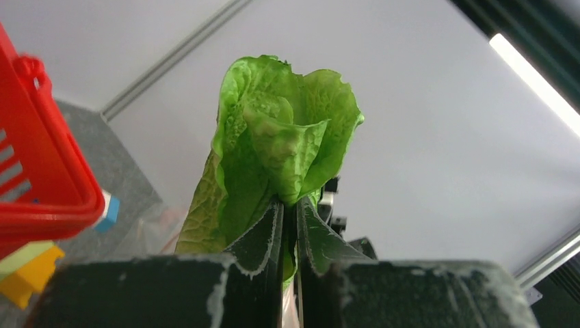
What's the range from the camera to the surface at (371, 36)? Approx. 31.2 inches.
What's the range from the camera to the surface at (48, 40)? Approx. 23.2 inches.
What's the range from the camera to the surface at (151, 92)? Approx. 33.6 inches.
What's the range from the camera to the surface at (122, 27)? Approx. 26.5 inches.
What's the range from the camera to the surface at (455, 149)? Approx. 29.3 inches.
What's the range from the camera to the surface at (104, 69)? Approx. 28.8 inches.
